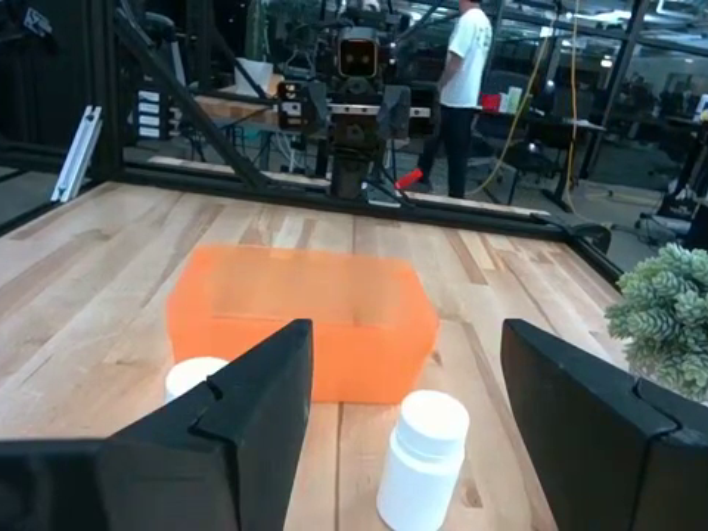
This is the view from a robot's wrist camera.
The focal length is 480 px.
| the spot at 646,56 distance from lens | 3.680 m |
| range the spot at 646,56 to the spot at 18,450 | 4.649 m |
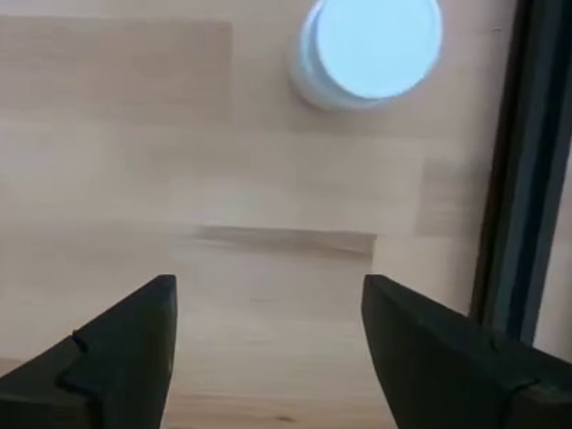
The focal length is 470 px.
| the spot at 71,93 distance from lens | 0.200 m |
| range the spot at 136,295 to the spot at 71,93 | 0.145 m |
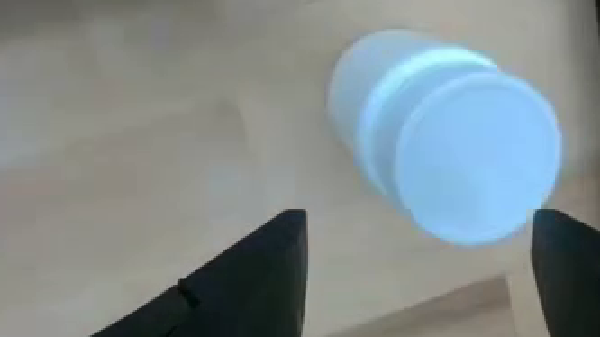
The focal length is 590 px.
| the spot at 69,188 distance from lens | 0.177 m |
| range the spot at 89,328 to the spot at 186,262 | 0.036 m |
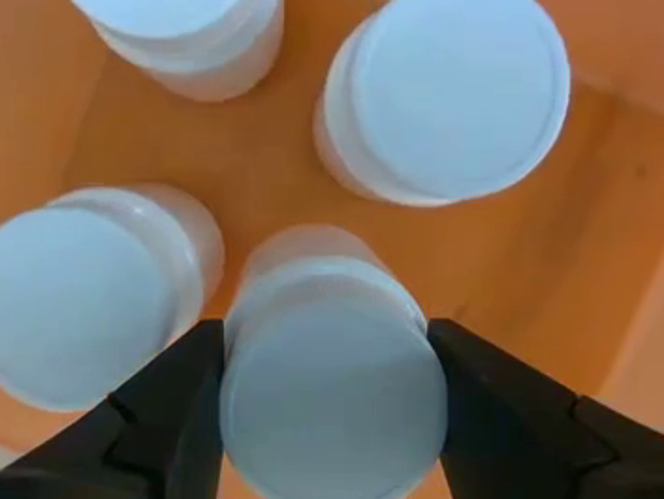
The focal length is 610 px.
| the spot at 106,113 distance from lens | 0.164 m |
| range the spot at 104,362 to the spot at 490,492 | 0.063 m |
